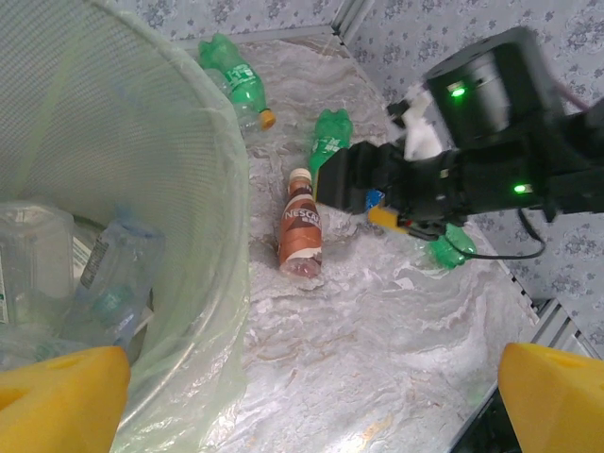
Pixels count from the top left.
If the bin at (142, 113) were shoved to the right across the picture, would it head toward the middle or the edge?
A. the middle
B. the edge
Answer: A. the middle
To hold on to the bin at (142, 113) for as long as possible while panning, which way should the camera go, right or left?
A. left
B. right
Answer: A. left
